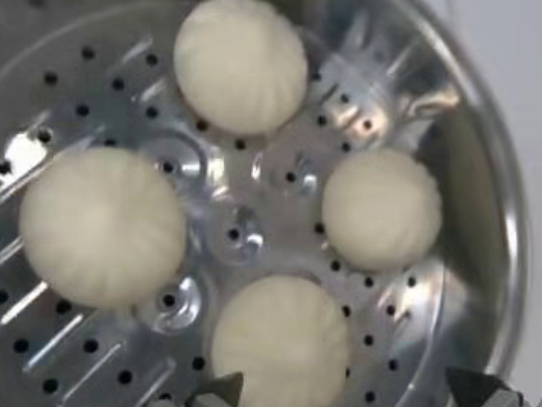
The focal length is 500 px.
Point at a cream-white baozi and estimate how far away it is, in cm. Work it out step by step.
Position in the image: (238, 52)
Edge pixels: (189, 14), (292, 116)
Size in pixels = √((292 − 189)² + (116 − 14)²) = 145 px
Actual size ≈ 7.6 cm
Distance = focal length × actual size ÷ size in pixels = 500 × 7.6 ÷ 145 = 26.2 cm
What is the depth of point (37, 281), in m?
0.246
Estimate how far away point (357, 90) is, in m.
0.320
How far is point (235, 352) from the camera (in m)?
0.249
